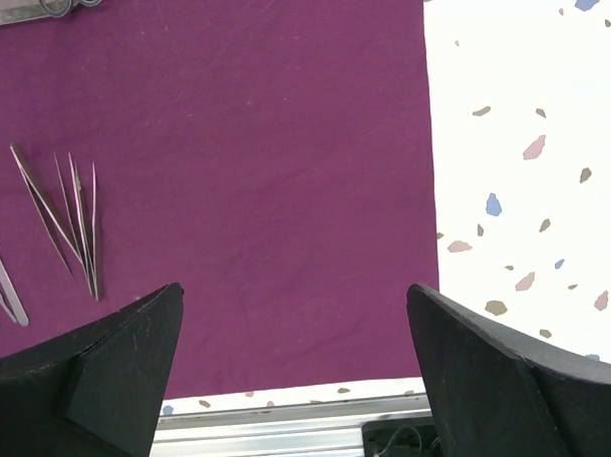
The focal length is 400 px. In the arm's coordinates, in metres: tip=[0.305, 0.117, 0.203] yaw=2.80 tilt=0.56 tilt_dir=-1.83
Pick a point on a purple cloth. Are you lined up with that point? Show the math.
Purple cloth: pixel (255, 132)
Spot straight below the gripper: (309, 197)
Offset right in the image ≈ -0.042 m
Offset up in the image ≈ 0.053 m
Image right, in the arm's axes = (cos(yaw), sin(yaw)) = (cos(2.80), sin(2.80)) = (-0.942, 0.335)
Image up, in the arm's axes = (-sin(yaw), cos(yaw)) = (-0.335, -0.942)
Move = offset right × image right + offset up × image up = -0.042 × (-0.942, 0.335) + 0.053 × (-0.335, -0.942) = (0.022, -0.064) m
Goal = tip + move = (0.305, 0.117) + (0.022, -0.064) = (0.327, 0.053) m
Distance to move = √(0.022² + (-0.064)²) = 0.068 m
Lined up (within 0.02 m)? 0.068 ≥ 0.02, so no
